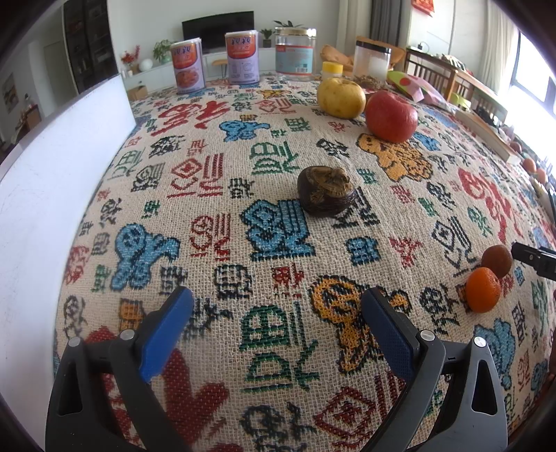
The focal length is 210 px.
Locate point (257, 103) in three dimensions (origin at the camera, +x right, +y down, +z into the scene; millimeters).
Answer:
(-26, -190, 282)

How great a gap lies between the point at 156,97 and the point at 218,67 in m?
2.288

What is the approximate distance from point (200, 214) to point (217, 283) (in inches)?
2.24

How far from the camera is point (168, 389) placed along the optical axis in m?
0.079

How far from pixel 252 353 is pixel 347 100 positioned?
27.8cm

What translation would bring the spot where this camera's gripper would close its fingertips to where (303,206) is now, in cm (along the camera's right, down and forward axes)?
(1.9, -5.1, 1.3)

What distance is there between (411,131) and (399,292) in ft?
0.640

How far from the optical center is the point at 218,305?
0.361 ft

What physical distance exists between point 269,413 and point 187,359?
50mm

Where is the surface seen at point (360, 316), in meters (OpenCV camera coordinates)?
(0.047, 0.048, 0.105)

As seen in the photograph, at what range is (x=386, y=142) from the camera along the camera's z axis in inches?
8.58

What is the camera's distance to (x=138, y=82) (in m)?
1.803

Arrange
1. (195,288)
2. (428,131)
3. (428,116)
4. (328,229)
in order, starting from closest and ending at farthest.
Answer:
(195,288)
(328,229)
(428,131)
(428,116)

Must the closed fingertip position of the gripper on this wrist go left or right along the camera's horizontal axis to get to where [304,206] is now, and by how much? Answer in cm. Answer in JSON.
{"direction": "right", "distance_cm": 2.0}

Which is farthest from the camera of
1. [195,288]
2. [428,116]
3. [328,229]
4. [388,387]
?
[428,116]

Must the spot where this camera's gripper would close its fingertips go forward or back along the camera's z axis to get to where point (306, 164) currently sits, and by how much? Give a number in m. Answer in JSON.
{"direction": "forward", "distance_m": 0.054}

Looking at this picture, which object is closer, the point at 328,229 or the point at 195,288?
the point at 195,288

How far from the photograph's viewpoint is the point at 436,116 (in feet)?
1.055

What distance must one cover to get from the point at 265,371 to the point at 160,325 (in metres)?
0.054

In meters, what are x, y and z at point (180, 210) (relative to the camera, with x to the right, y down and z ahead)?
(-0.072, -0.015, 0.152)

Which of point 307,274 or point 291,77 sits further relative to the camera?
point 291,77

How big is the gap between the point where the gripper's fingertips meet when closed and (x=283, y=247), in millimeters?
25

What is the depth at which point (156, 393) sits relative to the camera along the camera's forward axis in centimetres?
7.6

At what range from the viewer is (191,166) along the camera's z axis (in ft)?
0.612

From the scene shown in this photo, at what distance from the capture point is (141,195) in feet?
0.538

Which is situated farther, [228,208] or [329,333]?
[228,208]

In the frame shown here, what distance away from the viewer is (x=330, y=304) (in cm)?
11.0
